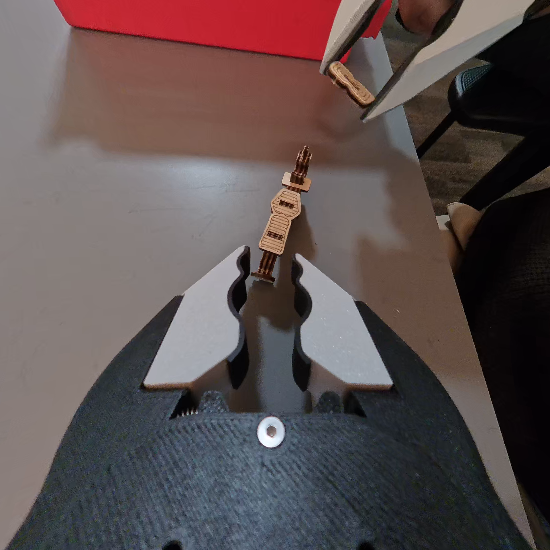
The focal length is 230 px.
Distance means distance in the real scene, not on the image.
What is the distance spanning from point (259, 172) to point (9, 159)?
178 mm

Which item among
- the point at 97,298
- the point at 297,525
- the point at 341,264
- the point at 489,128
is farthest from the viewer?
the point at 489,128

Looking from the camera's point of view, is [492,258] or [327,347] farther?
[492,258]

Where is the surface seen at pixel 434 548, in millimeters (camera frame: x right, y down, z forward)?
(25, 44, 37)

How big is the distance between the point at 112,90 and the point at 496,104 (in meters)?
0.357

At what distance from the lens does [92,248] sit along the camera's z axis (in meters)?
0.155

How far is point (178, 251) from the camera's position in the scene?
0.163 metres

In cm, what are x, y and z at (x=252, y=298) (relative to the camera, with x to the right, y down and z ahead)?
(-1.6, 1.6, 16.1)

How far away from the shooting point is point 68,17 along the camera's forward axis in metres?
0.200

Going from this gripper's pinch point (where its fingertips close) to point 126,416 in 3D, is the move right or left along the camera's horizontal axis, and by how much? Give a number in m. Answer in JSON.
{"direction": "left", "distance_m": 0.036}

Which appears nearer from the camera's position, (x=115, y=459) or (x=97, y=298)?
(x=115, y=459)

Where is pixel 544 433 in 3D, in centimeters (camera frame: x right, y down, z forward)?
(22.3, 13.1, 19.1)

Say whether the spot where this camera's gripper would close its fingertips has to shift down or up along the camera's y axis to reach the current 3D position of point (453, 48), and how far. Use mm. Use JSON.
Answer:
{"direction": "up", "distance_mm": 79}

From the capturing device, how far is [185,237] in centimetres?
16.7

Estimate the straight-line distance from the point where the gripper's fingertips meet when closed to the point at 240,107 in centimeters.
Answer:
15.5

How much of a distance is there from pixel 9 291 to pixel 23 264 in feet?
0.057

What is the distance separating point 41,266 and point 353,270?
21.1cm

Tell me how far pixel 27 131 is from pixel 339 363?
0.266 meters

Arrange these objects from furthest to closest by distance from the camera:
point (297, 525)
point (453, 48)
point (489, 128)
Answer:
point (489, 128), point (453, 48), point (297, 525)

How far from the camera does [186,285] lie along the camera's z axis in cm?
15.7

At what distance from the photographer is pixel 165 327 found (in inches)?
3.17

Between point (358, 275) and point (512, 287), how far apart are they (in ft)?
0.530

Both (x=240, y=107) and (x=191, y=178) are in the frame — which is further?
(x=240, y=107)

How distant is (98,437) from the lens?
0.172ft

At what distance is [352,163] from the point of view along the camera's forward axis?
21.2 cm

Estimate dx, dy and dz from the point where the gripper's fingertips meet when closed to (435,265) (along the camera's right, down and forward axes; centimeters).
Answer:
(13.3, 0.6, 3.9)

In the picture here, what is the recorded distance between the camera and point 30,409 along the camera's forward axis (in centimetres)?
12.4
